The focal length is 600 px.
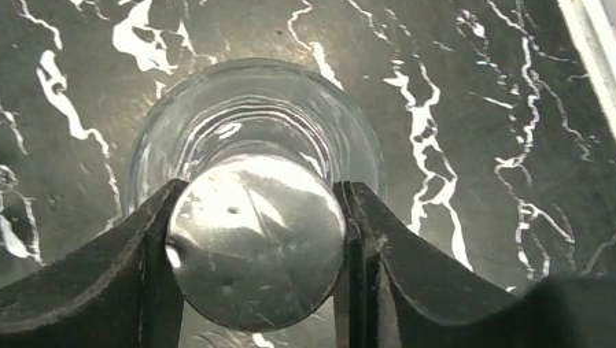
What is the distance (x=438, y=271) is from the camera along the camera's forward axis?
88 millimetres

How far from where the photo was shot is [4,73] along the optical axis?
321mm

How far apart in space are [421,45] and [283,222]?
25.7cm

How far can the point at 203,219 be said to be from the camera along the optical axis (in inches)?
4.51

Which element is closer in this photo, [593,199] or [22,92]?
[22,92]

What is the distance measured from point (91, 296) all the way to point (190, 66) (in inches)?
10.60

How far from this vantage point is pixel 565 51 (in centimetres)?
35.5

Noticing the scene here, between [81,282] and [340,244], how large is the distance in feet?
0.16

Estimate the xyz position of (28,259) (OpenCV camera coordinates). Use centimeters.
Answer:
(-15.6, 4.7, 33.1)

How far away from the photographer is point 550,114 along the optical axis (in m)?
0.36

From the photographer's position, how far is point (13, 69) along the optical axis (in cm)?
32.2

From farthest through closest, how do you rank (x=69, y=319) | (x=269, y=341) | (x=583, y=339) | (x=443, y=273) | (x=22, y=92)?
(x=269, y=341) → (x=22, y=92) → (x=443, y=273) → (x=69, y=319) → (x=583, y=339)

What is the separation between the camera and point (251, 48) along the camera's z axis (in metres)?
0.34

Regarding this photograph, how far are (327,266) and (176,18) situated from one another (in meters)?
0.25

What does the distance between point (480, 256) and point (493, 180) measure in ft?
0.15

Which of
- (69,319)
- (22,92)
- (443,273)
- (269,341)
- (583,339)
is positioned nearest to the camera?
(583,339)

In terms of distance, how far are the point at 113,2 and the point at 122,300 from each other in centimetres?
28.0

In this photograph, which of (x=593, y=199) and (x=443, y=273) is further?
(x=593, y=199)

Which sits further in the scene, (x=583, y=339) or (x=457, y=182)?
(x=457, y=182)

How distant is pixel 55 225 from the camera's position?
1.086 ft

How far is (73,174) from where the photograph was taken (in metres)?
0.33

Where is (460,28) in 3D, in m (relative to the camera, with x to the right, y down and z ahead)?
(0.090, -0.086, 0.347)

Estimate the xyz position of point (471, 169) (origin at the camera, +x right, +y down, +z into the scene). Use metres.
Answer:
(0.096, -0.003, 0.355)
